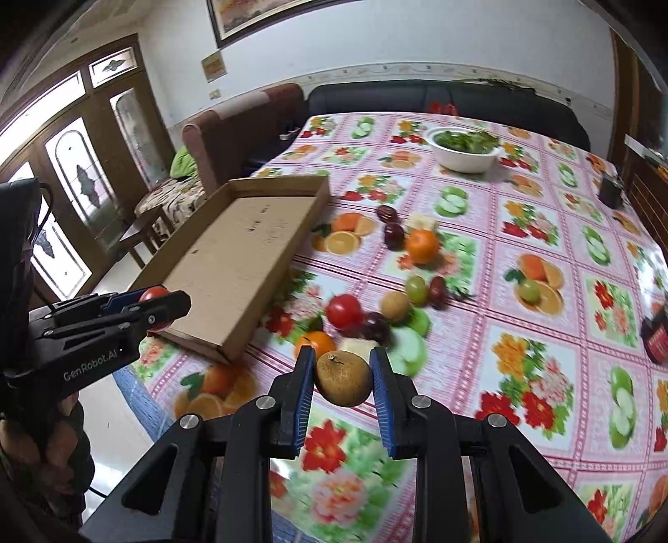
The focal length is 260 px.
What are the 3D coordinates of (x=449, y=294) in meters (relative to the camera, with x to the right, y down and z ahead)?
(0.106, 0.007, 0.236)

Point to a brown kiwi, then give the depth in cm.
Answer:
(343, 379), 9.8 cm

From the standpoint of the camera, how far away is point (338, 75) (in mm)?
1396

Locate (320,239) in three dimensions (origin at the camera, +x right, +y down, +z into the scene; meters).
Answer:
(-0.027, -0.061, 0.324)

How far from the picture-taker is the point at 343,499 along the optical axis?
12.8cm

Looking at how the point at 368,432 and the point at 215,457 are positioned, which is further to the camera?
the point at 368,432

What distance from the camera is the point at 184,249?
350 millimetres

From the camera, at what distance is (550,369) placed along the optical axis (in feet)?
0.526

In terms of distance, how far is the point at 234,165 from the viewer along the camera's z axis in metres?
1.320

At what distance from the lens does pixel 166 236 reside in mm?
1812

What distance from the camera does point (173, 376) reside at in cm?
20.9

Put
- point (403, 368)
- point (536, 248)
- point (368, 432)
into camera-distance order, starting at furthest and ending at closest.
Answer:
1. point (536, 248)
2. point (403, 368)
3. point (368, 432)

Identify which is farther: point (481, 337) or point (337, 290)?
point (337, 290)

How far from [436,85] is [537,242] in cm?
143.5

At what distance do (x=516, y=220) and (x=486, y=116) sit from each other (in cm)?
124.1

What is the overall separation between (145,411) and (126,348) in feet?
0.526

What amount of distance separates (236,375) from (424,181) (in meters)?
0.384

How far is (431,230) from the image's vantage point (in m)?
0.273
